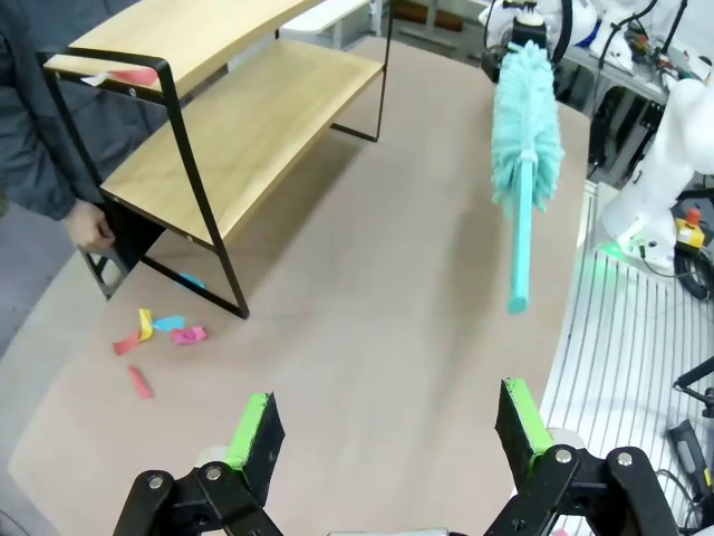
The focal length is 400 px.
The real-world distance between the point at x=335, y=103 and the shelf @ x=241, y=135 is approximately 13 cm.
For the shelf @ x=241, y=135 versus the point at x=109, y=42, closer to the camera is the point at x=109, y=42.
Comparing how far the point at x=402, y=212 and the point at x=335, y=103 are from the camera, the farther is the point at x=402, y=212.
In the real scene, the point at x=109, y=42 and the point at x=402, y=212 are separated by 47 cm, point to point.
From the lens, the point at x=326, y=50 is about 59 cm away.
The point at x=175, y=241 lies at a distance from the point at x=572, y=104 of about 250 cm.
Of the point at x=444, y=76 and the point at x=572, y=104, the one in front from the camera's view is the point at x=444, y=76.
